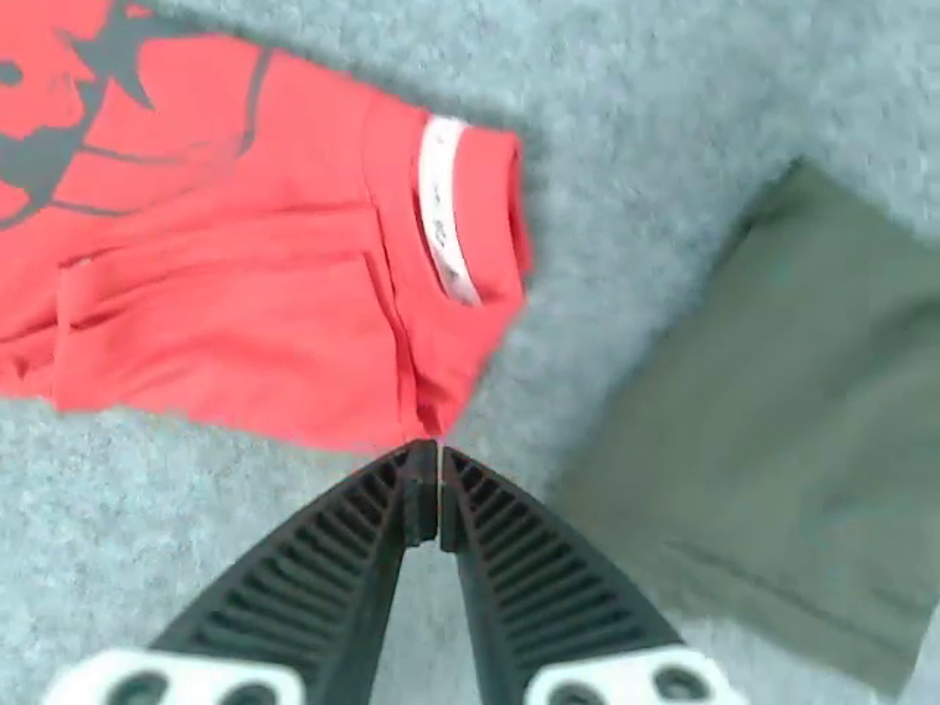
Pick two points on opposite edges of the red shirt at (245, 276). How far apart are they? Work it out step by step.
True span ≈ 12.8 cm
Edge pixels: (225, 424), (277, 51)
Apparent span = √((277 - 225)² + (424 - 51)²) = 377 px
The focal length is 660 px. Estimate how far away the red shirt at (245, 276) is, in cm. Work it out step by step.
Depth = focal length × true span / apparent span = 660 × 12.8 / 377 = 22.4 cm
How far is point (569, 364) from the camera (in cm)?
25.8
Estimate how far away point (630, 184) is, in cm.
24.6
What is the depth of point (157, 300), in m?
0.231
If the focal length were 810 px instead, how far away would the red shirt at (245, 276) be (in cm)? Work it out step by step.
Depth = focal length × true span / apparent span = 810 × 12.8 / 377 = 27.5 cm
